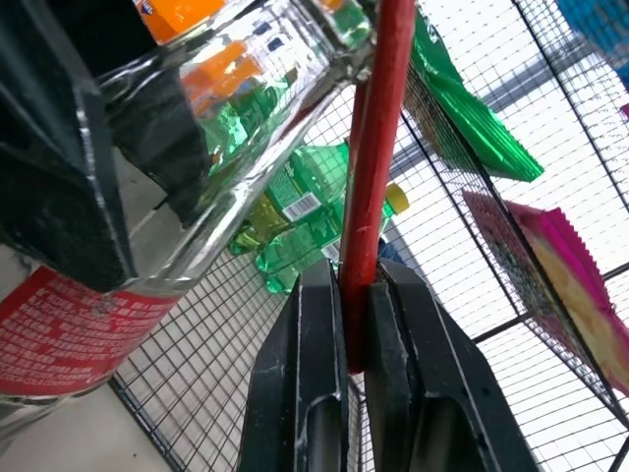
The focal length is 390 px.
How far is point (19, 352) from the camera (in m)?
0.091
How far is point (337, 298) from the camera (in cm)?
7.6
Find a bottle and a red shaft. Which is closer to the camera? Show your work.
Bottle: pixel (309, 182), depth ~ 35.8 cm
Red shaft: pixel (396, 19), depth ~ 6.8 cm
Compare the depths: 6.8 < 35.8
Answer: red shaft
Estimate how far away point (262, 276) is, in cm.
40.5
